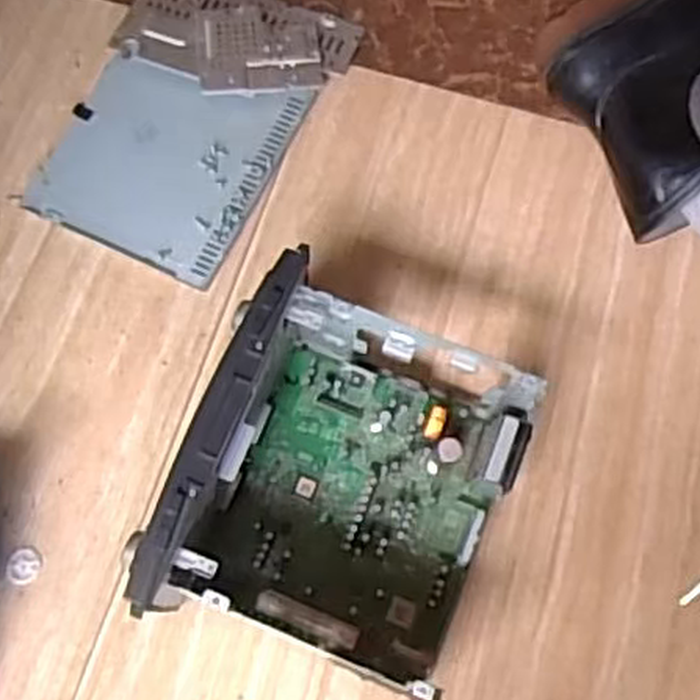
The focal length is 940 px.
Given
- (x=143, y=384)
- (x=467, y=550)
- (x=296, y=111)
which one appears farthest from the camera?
(x=296, y=111)

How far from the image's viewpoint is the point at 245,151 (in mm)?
687

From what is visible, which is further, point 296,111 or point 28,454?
point 296,111

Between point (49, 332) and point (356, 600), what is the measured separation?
27.7cm

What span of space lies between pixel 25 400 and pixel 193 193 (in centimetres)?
18.8

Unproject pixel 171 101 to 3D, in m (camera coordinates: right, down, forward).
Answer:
(-0.133, -0.186, 0.692)

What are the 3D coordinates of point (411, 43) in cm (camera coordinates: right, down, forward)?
(4.7, -23.7, 72.2)

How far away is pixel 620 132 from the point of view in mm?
643

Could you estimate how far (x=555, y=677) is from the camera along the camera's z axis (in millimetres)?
577

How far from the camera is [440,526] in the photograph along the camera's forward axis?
0.591 metres

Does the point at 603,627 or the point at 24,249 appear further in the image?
the point at 24,249

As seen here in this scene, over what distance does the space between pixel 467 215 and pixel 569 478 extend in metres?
0.197

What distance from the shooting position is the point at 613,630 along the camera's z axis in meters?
0.587

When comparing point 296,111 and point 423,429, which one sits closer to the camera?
point 423,429

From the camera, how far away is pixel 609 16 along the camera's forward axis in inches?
25.57

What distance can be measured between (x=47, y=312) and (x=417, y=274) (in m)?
0.260

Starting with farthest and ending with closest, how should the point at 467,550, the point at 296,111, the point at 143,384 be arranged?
1. the point at 296,111
2. the point at 143,384
3. the point at 467,550

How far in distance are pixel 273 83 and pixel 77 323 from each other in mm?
228

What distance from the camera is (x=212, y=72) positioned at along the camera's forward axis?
686 millimetres

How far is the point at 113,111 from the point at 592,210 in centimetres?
36.0

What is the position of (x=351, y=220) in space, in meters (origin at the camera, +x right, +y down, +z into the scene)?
(0.001, -0.093, 0.674)

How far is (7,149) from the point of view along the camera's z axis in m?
0.690

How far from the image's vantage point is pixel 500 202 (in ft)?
2.235
